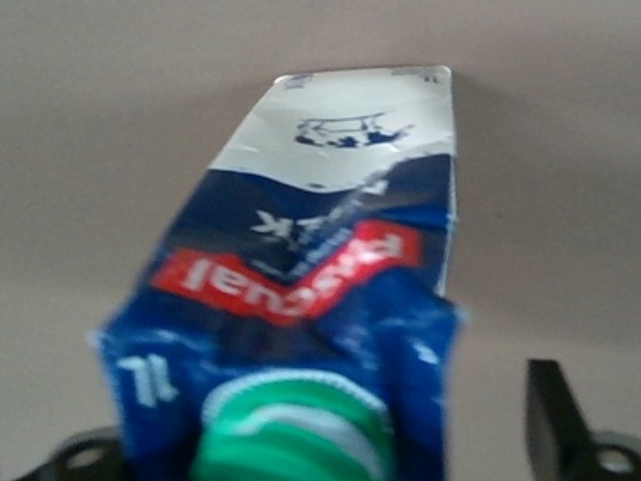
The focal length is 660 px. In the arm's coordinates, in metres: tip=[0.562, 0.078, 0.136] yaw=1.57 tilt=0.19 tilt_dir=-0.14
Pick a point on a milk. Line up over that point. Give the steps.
Milk: at (317, 297)
Spot straight below the gripper: (400, 189)
Error right in the picture ≈ -0.007 m
Error up in the picture ≈ 0.044 m, ignoring height (the point only appears below the landing spot because of the viewpoint)
Picture right, in the arm's axes = (cos(yaw), sin(yaw)) = (cos(1.57), sin(1.57)) = (0.001, 1.000)
Picture up, in the arm's axes = (-sin(yaw), cos(yaw)) = (-1.000, 0.001)
Move = error right × picture right + error up × picture up = -0.007 × (0.001, 1.000) + 0.044 × (-1.000, 0.001) = (-0.044, -0.007) m
New position = tip + move = (0.562, 0.078) + (-0.044, -0.007) = (0.518, 0.071) m
Length of the move = √((-0.044)² + (-0.007)²) = 0.045 m
Lined up before moving (within 0.02 m)? 0.045 ≥ 0.02, so no
